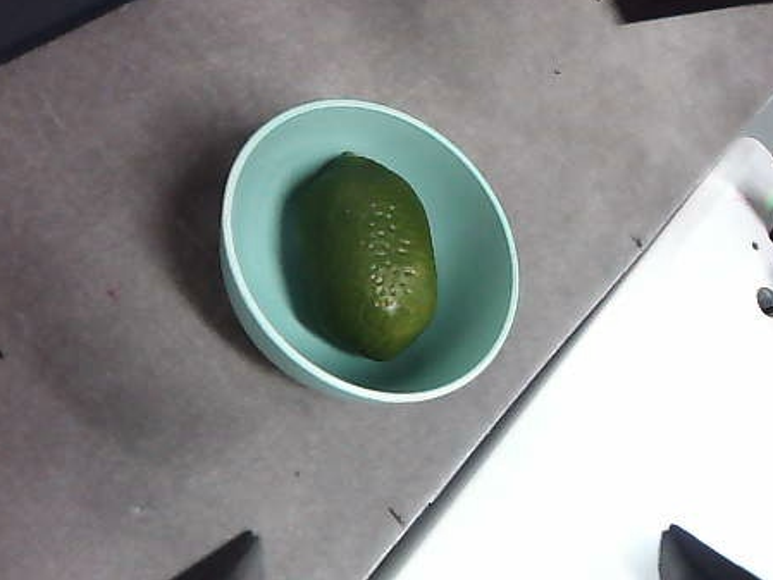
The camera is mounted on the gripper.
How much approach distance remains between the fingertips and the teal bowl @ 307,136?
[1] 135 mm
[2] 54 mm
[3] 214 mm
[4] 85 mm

3

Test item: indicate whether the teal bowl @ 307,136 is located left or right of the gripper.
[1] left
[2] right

1

